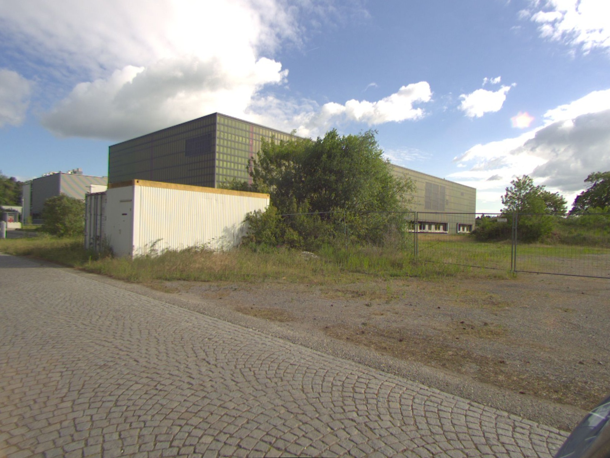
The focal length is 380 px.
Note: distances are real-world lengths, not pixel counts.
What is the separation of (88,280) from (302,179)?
13.8 m

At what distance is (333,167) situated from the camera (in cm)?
1979

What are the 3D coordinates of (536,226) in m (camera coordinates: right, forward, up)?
(26.81, 44.46, 0.27)

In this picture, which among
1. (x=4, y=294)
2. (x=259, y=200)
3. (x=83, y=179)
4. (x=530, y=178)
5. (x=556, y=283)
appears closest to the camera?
(x=4, y=294)

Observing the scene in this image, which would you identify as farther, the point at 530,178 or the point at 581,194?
the point at 581,194

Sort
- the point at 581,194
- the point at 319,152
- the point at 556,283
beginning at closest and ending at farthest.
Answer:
the point at 556,283
the point at 319,152
the point at 581,194

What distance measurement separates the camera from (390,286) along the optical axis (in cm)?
869

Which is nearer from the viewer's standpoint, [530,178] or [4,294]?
[4,294]

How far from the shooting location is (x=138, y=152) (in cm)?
4084

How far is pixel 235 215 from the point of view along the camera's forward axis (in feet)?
50.9

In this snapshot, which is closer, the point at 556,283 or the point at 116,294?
the point at 116,294

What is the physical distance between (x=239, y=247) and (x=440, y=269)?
7.84 m

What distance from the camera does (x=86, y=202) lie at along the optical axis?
15.7m

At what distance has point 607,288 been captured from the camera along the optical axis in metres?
9.74

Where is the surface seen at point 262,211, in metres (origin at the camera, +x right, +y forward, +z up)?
(-1.83, 16.02, 0.71)

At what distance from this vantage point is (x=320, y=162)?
1993 cm

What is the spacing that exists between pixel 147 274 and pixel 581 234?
50415mm

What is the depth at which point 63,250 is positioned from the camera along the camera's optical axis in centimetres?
1390

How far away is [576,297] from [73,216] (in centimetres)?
2832

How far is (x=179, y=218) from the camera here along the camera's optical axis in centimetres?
1368

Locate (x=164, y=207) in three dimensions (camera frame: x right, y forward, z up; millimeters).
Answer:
(-4957, 13246, 744)

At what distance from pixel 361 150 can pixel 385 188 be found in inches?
101

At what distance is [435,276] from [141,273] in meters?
8.22
